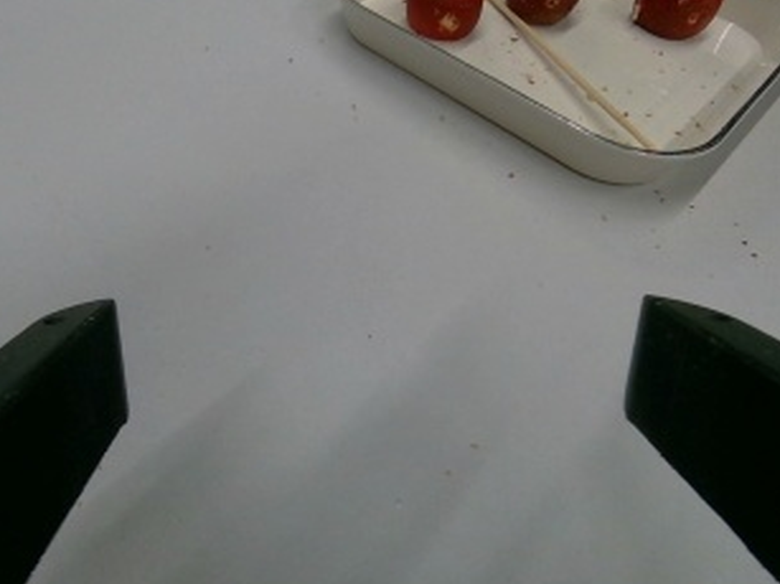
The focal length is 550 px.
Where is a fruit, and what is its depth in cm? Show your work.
Position in the image: (443, 8)
Edges: (407, 11), (481, 11)
Size in the image = 481 - 407 = 74 px
True size ≈ 2.8 cm
Distance from the camera = focal length · true size / size in the image = 550 · 2.8 / 74 = 20.8 cm
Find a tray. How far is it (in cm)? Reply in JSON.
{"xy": [593, 156], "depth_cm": 16.6}
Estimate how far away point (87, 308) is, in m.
0.09
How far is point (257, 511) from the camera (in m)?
0.11
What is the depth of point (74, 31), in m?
0.21
